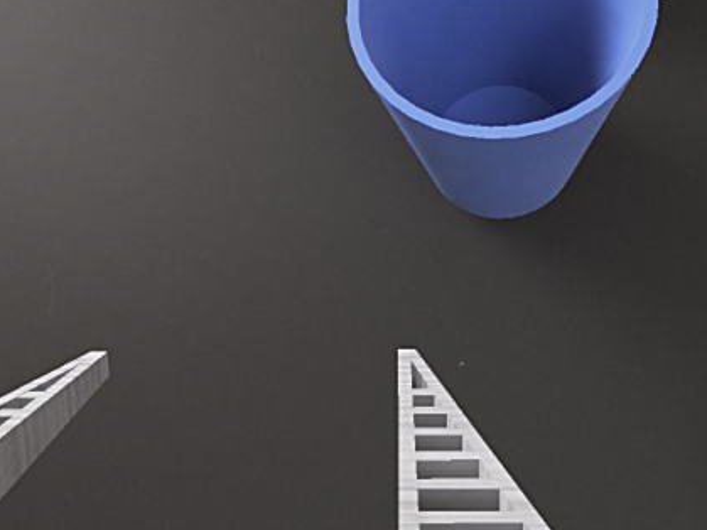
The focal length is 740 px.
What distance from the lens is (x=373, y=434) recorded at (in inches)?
9.95

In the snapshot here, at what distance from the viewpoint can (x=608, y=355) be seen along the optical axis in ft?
0.802

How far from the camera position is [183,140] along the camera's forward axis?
0.297 m

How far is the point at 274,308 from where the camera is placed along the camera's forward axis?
10.68 inches

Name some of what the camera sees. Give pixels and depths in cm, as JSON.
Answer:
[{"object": "cup", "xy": [501, 32], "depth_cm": 24.5}]

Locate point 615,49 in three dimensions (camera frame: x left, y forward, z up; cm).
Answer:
(-7.4, 20.0, 6.1)

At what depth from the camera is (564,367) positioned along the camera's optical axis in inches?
9.69

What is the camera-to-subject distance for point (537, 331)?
0.251 m

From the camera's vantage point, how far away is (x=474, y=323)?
0.839 feet

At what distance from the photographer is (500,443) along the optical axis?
244 millimetres

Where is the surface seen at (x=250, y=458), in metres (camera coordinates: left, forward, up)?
(0.035, 0.259, -0.065)
